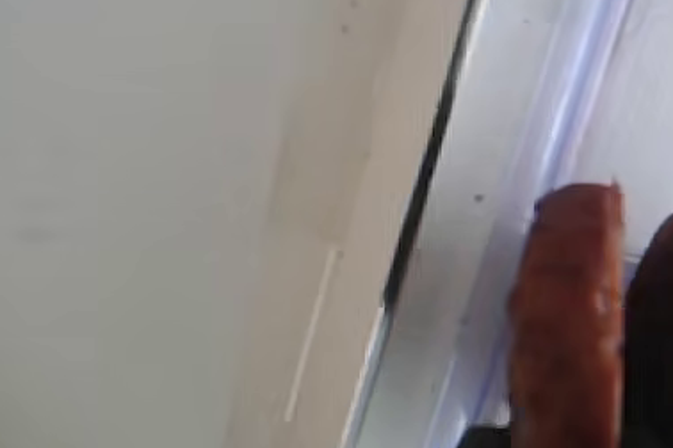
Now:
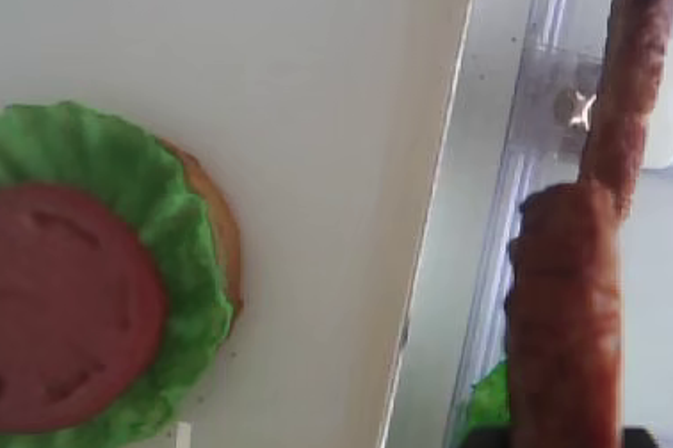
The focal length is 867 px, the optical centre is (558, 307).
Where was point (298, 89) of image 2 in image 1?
[65, 280]
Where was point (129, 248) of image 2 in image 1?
out of view
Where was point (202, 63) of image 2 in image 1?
out of view
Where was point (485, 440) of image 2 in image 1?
on the gripper
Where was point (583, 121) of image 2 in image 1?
hidden
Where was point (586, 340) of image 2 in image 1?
moved
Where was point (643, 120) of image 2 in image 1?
out of view
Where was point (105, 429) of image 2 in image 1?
out of view
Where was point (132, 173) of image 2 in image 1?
out of view
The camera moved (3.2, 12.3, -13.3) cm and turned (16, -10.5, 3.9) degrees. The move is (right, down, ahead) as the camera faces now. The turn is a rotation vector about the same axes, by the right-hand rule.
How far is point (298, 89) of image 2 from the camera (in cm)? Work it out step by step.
Same point in image 1: (65, 280)
Lens distortion: small
Without the rotation = (65, 280) rotated by (-16, 10.5, -3.9) degrees = (253, 547)
Parallax in y = 547 - 89 = 458 px
Pixels from centre = 547 - 307 = 240 px
Depth = (focal length * move down - pixels from centre * move ahead) / parallax = (867 * 12.3 - 240 * (-13.3)) / 458 = (10664.1 - (-3192)) / 458 = 13856.1 / 458 = 30.3 cm
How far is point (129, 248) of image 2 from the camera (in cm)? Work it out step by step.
Same point in image 1: out of view, so can't triangulate
Depth ≈ 28.0 cm
